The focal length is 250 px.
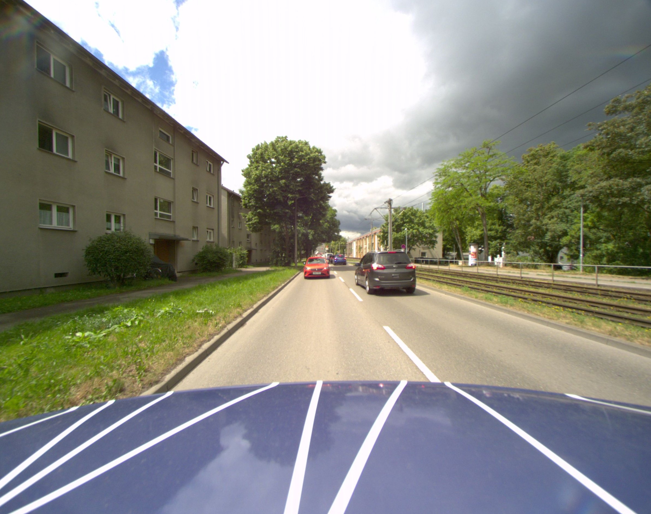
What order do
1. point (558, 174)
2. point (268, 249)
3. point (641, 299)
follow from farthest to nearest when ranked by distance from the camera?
1. point (268, 249)
2. point (558, 174)
3. point (641, 299)

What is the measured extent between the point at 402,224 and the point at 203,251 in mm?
46187

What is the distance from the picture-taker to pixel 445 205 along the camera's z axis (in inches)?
1308

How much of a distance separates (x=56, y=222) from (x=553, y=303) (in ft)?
59.1

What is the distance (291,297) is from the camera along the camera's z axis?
10108 millimetres

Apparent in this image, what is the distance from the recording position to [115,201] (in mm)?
11430

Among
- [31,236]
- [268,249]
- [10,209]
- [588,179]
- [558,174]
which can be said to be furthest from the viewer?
[268,249]

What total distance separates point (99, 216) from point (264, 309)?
30.0 feet

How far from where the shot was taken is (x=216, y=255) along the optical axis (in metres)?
16.7

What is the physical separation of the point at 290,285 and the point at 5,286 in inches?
409

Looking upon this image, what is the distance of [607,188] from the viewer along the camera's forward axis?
15176 mm

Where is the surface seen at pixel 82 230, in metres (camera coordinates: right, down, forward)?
(-9.93, -1.09, 9.93)

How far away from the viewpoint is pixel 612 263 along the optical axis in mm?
18886

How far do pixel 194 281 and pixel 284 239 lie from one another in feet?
50.7

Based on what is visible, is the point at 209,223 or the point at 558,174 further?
the point at 558,174

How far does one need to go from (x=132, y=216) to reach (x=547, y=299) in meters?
18.4

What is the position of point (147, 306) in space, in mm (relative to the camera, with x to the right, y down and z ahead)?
(-4921, 1359, 6776)

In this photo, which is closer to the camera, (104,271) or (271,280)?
(104,271)

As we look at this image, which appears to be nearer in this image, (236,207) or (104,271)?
(104,271)

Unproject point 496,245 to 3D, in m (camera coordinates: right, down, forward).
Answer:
(26.82, -1.71, 39.68)

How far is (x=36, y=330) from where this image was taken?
14.5 ft

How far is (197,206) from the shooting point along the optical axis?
17.7 meters

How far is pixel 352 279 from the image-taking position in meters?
16.1
